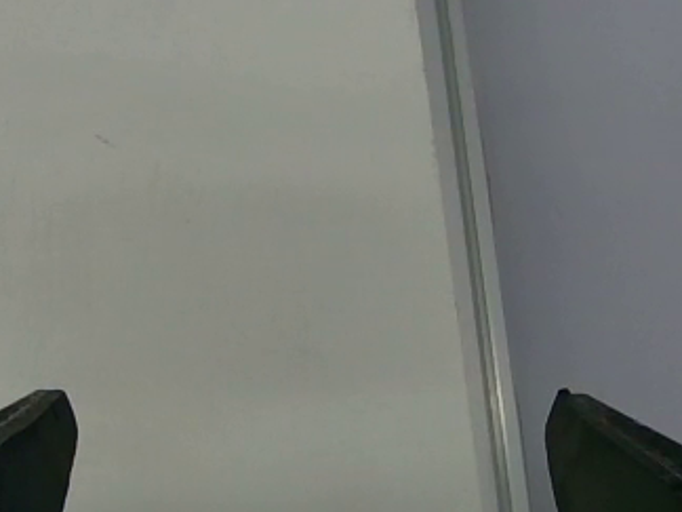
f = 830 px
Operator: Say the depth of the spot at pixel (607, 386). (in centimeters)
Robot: Around 42.8 centimeters.
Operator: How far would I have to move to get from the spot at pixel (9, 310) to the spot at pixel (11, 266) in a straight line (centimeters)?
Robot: Around 2.0 centimeters.
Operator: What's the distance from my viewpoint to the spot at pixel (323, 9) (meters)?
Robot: Around 0.455 meters.
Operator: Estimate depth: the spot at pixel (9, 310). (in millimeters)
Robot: Around 352 millimeters.
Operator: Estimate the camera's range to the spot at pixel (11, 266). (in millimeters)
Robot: Around 357 millimeters.
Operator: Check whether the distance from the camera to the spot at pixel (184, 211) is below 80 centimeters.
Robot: Yes.
